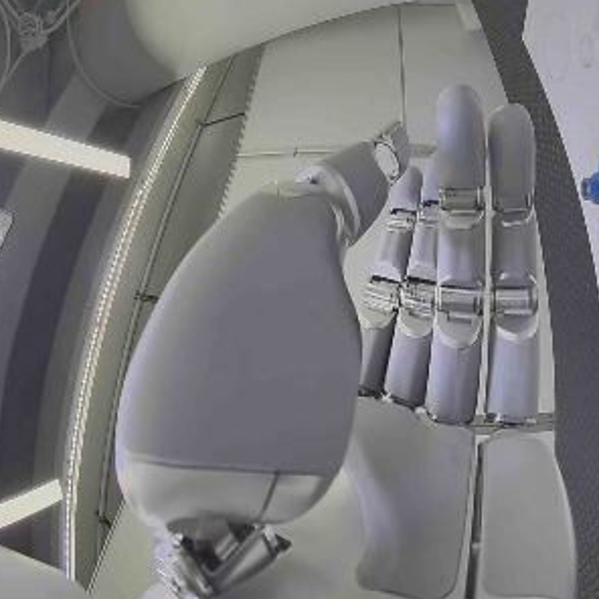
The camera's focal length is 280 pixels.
Tell me how far into the scene pixel (181, 27) sits, measured from the camera. Give it in feet. Round it.
3ft.
Which sits in front relative to the camera, pixel (132, 90) or pixel (221, 23)?
Pixel (221, 23).
From this vantage point, how far off is pixel (288, 17) (feet)? Round it.
3ft.
Between pixel (181, 27) and pixel (290, 112), how far is it (feet)? Round it.
2ft.
